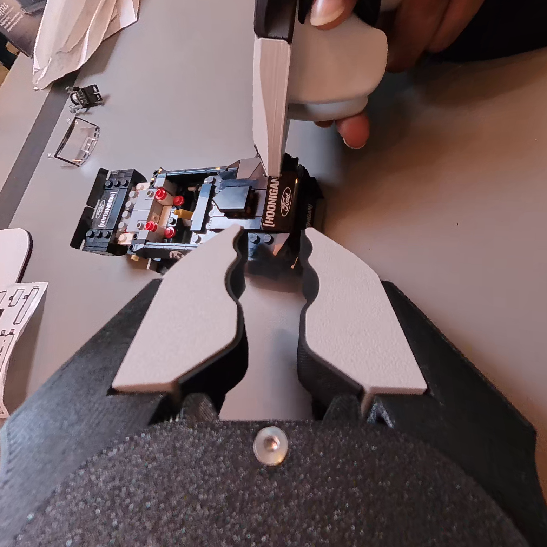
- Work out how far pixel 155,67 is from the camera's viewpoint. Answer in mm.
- Pixel 155,67 sits 276 millimeters from the camera.
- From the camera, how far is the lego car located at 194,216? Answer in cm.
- The distance from the camera to the lego car located at 194,216 is 16.9 centimeters.
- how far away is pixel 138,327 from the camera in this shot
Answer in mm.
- Relative to the camera, pixel 138,327 sits at a depth of 77 millimeters.
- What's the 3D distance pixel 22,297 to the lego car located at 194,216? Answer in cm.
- The 3D distance between pixel 22,297 and the lego car located at 194,216 comes to 18.3 centimeters.
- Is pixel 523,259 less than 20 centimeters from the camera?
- Yes.
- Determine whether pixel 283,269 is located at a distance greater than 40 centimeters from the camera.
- No.
